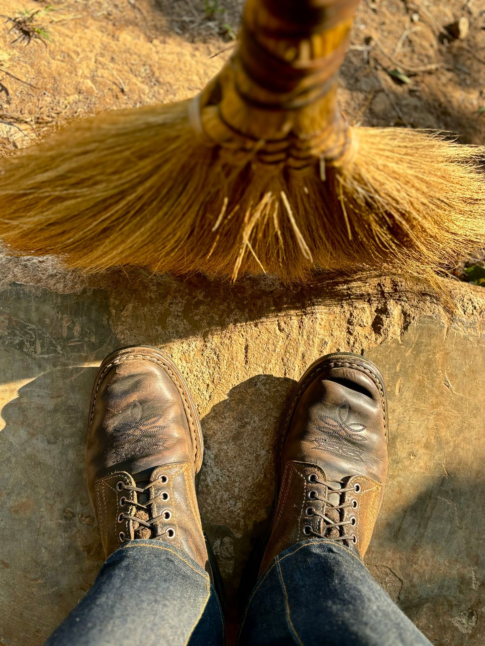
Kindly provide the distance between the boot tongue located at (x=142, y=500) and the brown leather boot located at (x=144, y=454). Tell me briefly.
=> It's about 4.0 cm.
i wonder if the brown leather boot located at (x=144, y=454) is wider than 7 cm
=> yes
